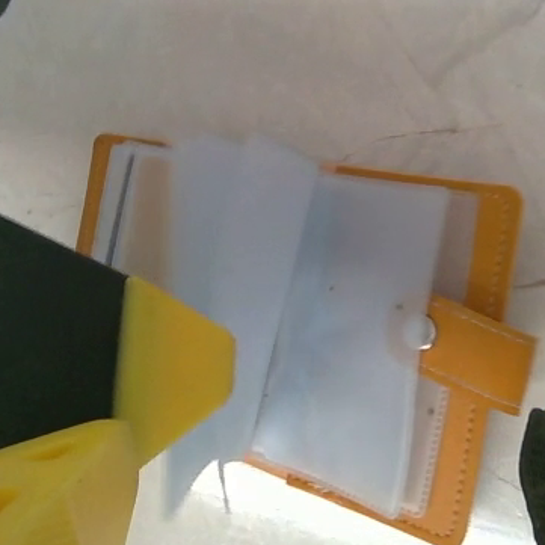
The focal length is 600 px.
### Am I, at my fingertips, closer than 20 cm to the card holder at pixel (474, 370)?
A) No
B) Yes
B)

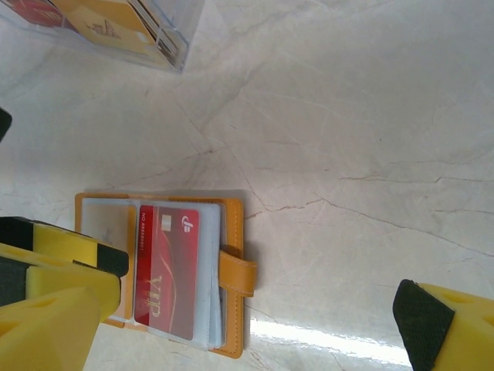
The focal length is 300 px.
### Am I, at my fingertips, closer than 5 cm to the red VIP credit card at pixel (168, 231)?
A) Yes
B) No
B)

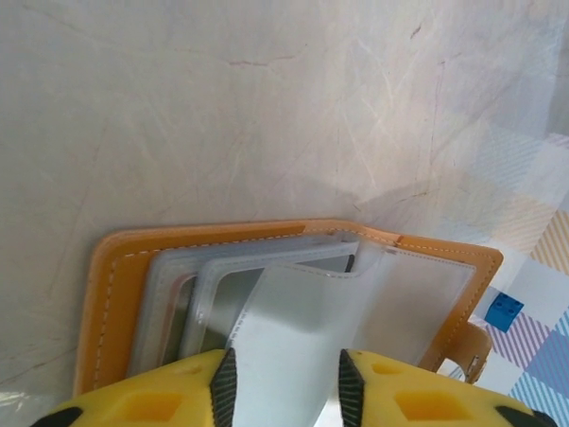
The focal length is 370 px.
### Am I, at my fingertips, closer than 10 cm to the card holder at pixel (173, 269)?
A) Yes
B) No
A)

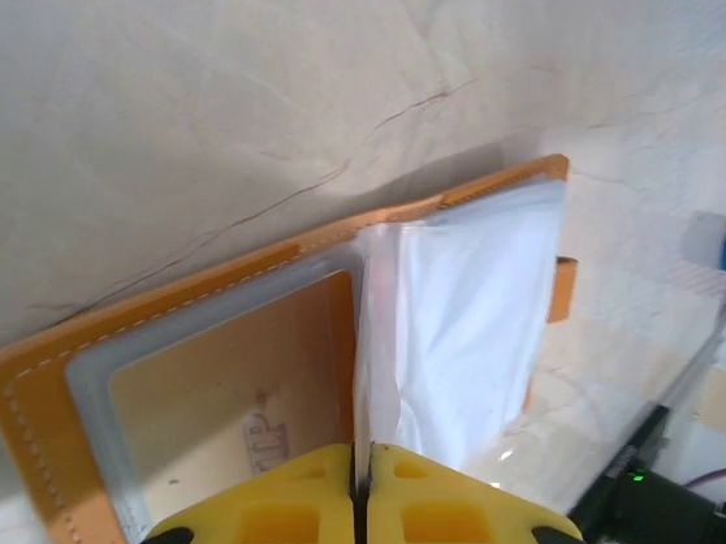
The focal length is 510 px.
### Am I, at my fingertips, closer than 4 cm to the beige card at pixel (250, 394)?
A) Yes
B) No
A)

